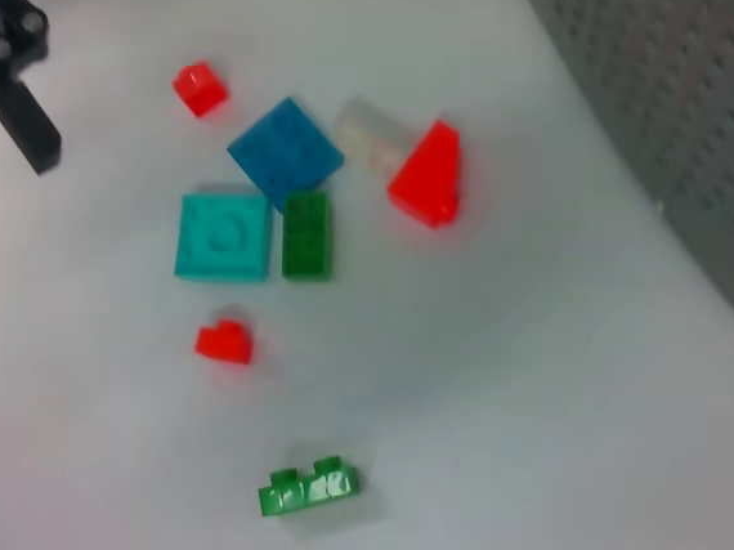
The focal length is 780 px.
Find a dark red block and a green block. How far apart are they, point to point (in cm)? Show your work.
Dark red block: pixel (424, 186), depth ≈ 27.6 cm
Green block: pixel (307, 224), depth ≈ 28.2 cm
Gap across the image ≈ 4.4 cm
Depth gap = 28.2 - 27.6 = 0.6 cm
Distance = √(gap across the image² + depth gap²) = √(4.4² + 0.6²) = 4.4 cm
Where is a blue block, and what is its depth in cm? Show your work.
Position in the image: (283, 153)
Edge pixels: (254, 182), (317, 129)
Span in the image = √((317 - 254)² + (182 - 129)²) = 82 px
Real span ≈ 3.1 cm
Depth = focal length × real span / span in the image = 780 × 3.1 / 82 = 29.5 cm
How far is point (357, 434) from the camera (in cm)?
27.3
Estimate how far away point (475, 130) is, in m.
0.294
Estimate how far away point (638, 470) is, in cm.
25.8
